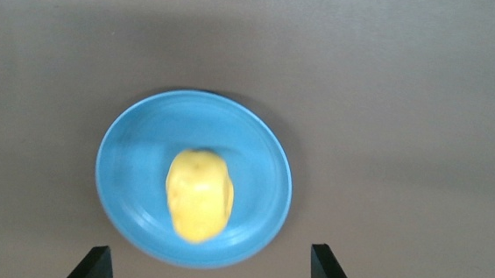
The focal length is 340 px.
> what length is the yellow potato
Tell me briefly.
About 9.0 cm, I think.
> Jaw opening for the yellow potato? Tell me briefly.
Somewhere near 6.4 cm.
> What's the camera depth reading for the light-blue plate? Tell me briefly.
36.3 cm or so.
